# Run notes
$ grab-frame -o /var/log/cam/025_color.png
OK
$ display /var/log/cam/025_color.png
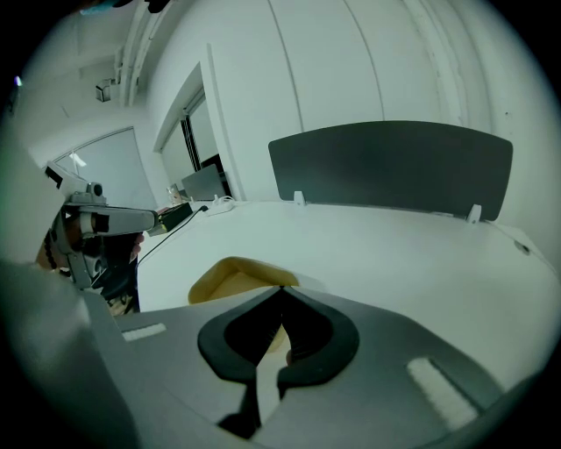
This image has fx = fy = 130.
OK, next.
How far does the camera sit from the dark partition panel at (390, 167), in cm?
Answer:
approx. 28.2 cm
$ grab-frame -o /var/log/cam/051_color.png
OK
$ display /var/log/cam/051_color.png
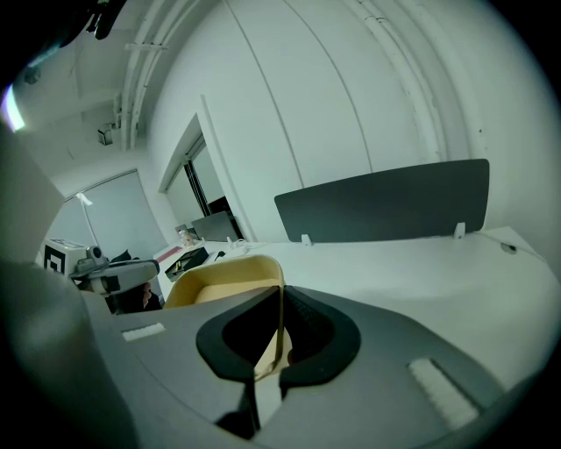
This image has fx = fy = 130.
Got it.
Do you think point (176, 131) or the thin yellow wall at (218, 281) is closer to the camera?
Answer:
the thin yellow wall at (218, 281)
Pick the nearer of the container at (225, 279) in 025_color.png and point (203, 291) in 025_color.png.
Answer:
point (203, 291) in 025_color.png
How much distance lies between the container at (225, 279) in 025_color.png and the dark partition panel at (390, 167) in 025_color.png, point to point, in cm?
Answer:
approx. 48.3 cm
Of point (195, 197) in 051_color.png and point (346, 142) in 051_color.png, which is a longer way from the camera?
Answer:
point (195, 197) in 051_color.png
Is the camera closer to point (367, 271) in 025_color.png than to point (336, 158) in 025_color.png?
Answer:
yes
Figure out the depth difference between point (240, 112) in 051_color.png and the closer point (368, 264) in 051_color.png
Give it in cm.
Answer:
approx. 21.9 cm
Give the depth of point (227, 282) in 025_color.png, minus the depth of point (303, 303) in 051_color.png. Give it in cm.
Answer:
15.6 cm
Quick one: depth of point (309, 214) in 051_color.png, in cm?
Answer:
approx. 52.1 cm
